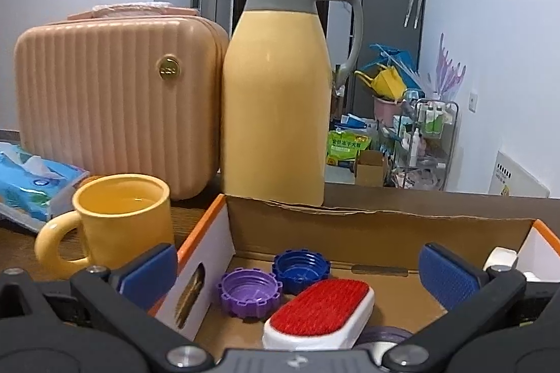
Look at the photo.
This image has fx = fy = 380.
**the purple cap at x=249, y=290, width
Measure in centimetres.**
5.3

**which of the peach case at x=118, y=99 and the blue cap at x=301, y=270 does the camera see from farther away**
peach case

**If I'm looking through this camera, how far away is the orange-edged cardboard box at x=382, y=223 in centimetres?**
35.5

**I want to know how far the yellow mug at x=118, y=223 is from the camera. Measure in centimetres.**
29.2

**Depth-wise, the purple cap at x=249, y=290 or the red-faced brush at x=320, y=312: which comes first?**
red-faced brush

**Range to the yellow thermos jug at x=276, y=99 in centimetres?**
42.9

